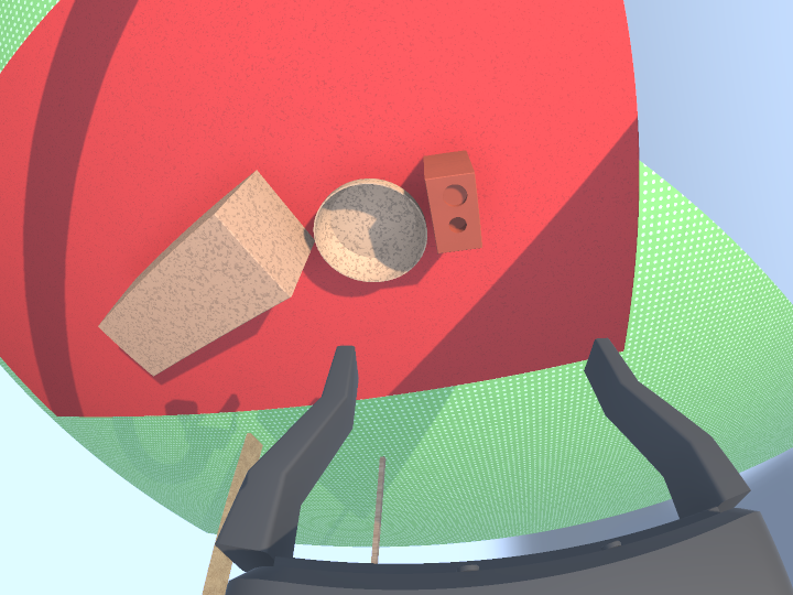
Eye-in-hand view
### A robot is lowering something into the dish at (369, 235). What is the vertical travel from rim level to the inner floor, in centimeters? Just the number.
2.5

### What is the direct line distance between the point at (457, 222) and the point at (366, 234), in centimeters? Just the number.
9.6

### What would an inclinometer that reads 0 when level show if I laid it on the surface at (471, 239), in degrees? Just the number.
0

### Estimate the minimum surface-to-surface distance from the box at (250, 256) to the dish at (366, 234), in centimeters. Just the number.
1.2

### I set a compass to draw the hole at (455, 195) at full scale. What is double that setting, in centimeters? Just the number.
1.8

